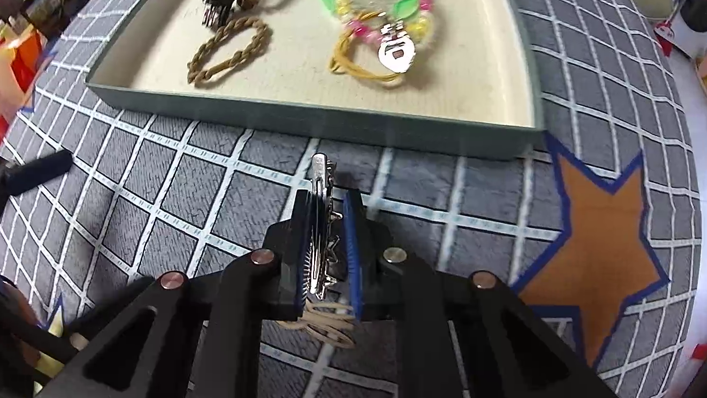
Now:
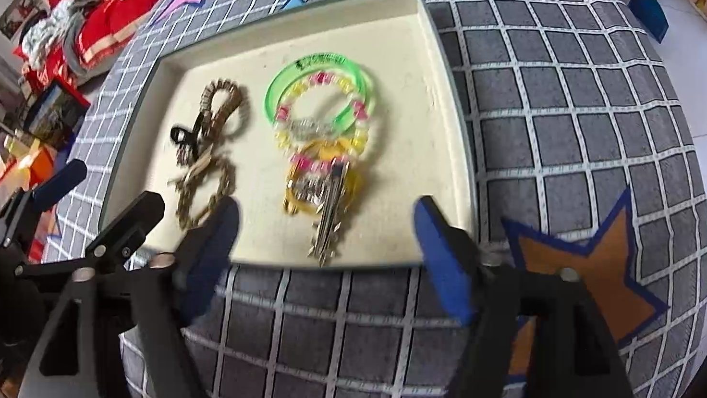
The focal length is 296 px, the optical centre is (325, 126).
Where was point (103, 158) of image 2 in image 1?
[106, 28]
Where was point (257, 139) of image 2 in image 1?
[300, 13]
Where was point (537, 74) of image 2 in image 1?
[572, 34]
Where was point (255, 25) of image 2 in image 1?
out of view
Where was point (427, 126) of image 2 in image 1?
[478, 38]
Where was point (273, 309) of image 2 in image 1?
[288, 186]
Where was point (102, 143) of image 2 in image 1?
[107, 16]
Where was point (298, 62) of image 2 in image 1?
out of view
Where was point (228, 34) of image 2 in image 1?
out of view
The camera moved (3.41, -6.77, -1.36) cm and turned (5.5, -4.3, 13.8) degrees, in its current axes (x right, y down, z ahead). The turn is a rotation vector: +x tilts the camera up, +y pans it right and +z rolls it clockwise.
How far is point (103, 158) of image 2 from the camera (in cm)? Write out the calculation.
In image 1: (106, 28)
Lens distortion: too large to triangulate
Depth ~ 30.5 cm
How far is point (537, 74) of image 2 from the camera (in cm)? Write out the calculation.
In image 1: (572, 34)
Lens distortion: too large to triangulate
Depth ~ 17.7 cm
